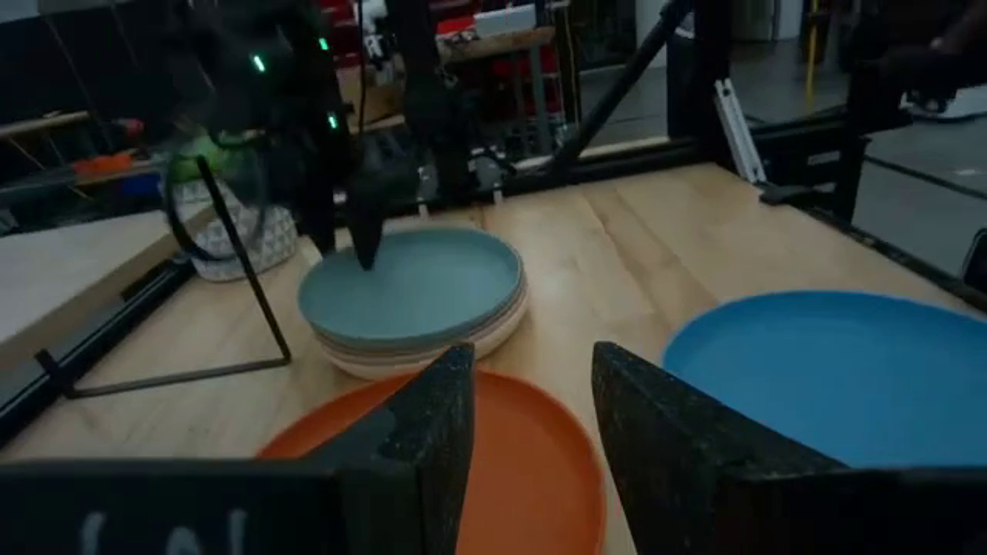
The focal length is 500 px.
In the left-right direction, how far is the blue plate located at (x=440, y=282) from the fingers in cm? Number only. Positive means left.
Answer: 6.3
The orange plate located at (x=532, y=511) — depth in cm? Number only.
Answer: 24.5
gripper to the tan plate located at (x=375, y=367): go left or go right?
Answer: left
what's the forward distance to the tan plate located at (x=375, y=367) from the fingertips along the tool axis
Use cm. Number only.
Answer: 21.9
tcp to the blue plate located at (x=440, y=282) along the approach axis, how far
Use cm. Number only.
Answer: 33.1
